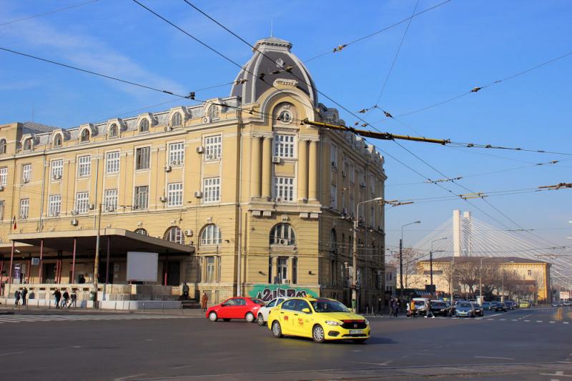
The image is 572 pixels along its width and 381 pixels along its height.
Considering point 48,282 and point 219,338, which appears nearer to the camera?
point 219,338

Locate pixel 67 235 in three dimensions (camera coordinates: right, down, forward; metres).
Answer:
(-17.75, 3.66, 50.22)

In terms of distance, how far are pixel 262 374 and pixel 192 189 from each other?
147ft

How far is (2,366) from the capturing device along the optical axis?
12422mm

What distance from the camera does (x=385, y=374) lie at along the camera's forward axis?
1254 centimetres

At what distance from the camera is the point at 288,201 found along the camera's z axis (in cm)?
5300

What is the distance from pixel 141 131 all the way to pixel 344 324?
4588cm

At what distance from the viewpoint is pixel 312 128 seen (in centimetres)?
5388

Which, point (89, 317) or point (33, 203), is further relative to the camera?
point (33, 203)

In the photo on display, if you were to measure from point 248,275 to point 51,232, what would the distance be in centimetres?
1674

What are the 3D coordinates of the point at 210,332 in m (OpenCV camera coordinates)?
(-2.87, 5.42, 23.55)

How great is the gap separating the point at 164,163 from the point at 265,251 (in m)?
13.9

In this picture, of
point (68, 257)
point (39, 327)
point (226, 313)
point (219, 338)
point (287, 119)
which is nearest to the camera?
point (219, 338)

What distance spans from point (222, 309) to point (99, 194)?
108ft

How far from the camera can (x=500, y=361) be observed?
15234mm

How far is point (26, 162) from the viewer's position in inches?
2687

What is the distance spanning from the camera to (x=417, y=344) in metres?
19.9

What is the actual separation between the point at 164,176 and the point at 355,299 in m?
22.4

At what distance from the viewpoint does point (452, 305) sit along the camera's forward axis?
56906mm

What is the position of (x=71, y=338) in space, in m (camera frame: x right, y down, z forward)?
(-6.72, 4.65, 19.41)

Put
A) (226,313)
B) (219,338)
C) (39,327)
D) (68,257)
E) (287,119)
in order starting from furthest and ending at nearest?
(68,257) > (287,119) > (226,313) > (39,327) > (219,338)

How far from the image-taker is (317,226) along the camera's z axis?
53125mm

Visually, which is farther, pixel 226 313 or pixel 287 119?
pixel 287 119
